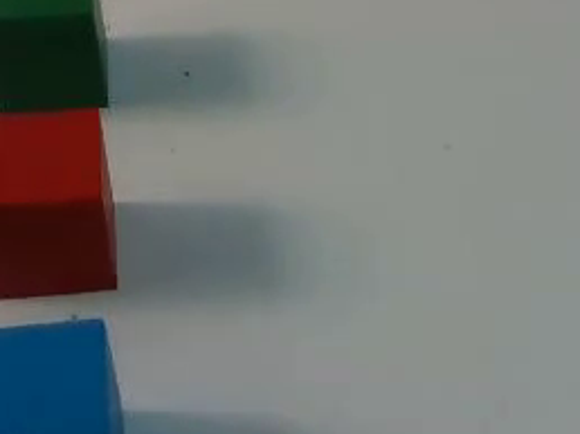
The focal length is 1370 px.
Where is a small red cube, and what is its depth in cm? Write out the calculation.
Position in the image: (37, 174)
Endpoints: (32, 114), (45, 293)
Span in the image = √((45 - 32)² + (293 - 114)²) = 179 px
Actual span ≈ 6.7 cm
Distance = focal length × actual span / span in the image = 1370 × 6.7 / 179 = 51.3 cm
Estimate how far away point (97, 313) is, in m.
0.513
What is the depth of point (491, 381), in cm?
49.1
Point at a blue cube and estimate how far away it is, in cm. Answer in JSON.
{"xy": [37, 428], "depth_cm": 41.3}
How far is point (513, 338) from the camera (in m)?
0.504
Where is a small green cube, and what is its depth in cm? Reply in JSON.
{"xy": [37, 19], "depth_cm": 55.0}
